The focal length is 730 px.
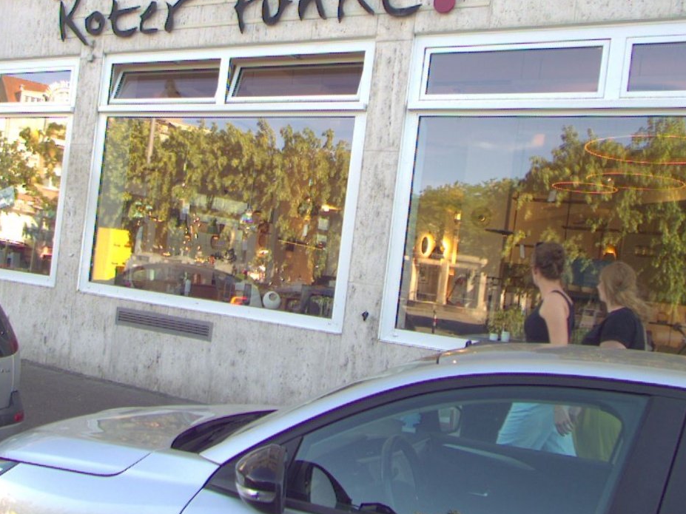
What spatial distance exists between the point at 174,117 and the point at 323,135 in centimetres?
555

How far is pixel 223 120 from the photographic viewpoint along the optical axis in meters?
7.50

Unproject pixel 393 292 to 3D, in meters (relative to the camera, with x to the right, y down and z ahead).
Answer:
(0.43, 0.30, 6.52)

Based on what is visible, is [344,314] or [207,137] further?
[207,137]

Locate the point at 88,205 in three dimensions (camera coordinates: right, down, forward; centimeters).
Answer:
(-288, -57, 798)

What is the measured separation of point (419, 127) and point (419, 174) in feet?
1.41

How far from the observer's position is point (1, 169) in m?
11.0

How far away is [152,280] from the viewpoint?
923 cm

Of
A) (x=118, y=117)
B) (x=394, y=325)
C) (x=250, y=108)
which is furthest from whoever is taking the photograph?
(x=118, y=117)

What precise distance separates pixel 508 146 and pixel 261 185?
11419 mm

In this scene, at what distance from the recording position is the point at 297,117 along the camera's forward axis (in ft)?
22.9

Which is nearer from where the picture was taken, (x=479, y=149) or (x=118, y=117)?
(x=118, y=117)

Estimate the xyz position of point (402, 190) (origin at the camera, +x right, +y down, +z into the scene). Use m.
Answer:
(0.50, -0.56, 6.58)

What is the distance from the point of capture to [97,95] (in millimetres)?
8007

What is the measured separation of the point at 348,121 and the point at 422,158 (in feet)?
2.65

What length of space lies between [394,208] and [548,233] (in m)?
13.7

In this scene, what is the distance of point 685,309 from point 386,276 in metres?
7.44

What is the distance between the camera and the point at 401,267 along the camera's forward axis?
21.4ft

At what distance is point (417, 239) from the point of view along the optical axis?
7010mm

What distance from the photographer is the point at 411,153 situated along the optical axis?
6523mm

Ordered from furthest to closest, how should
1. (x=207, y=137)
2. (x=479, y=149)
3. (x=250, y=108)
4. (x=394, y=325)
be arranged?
1. (x=207, y=137)
2. (x=479, y=149)
3. (x=250, y=108)
4. (x=394, y=325)

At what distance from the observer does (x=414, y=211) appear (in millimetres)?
6743

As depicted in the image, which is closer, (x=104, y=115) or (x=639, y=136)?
(x=639, y=136)
